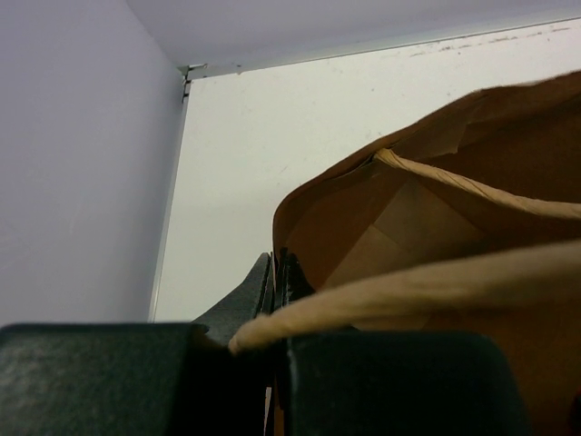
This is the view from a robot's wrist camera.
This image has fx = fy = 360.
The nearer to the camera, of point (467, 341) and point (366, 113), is point (467, 341).
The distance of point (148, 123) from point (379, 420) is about 610 mm.
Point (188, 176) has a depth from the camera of 558 mm.
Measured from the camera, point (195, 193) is 543 mm away.
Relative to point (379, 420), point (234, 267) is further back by 457 mm.
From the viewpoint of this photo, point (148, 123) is 562 mm away.
